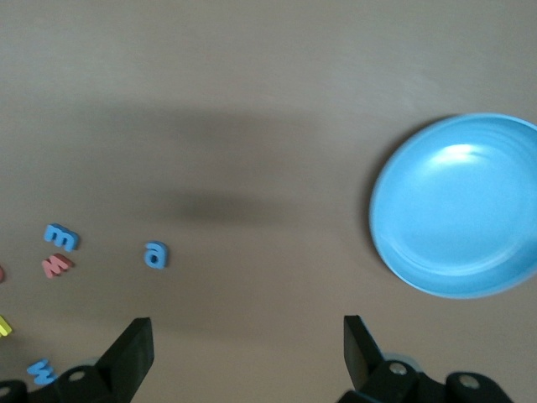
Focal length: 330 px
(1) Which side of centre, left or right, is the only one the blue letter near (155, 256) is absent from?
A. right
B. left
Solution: A.
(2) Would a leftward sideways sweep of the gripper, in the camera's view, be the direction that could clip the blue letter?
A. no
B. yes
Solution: B.
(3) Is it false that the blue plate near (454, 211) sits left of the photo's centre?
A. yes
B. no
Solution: A.
